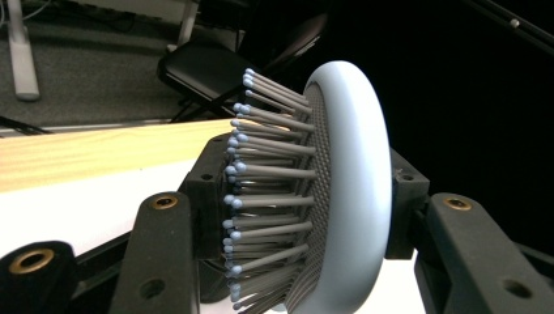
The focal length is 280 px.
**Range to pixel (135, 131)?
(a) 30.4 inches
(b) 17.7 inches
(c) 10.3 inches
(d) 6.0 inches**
(b)

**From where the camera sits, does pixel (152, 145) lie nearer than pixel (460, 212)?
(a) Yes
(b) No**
(b)

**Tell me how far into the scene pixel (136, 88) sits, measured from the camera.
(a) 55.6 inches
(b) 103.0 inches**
(a)

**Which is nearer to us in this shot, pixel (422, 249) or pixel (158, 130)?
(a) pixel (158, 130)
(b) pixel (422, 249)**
(b)

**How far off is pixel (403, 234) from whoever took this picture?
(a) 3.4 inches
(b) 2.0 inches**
(a)

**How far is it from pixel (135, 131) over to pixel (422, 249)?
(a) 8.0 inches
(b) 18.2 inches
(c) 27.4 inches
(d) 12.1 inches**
(b)

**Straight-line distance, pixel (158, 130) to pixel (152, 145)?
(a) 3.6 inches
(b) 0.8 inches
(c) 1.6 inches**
(c)

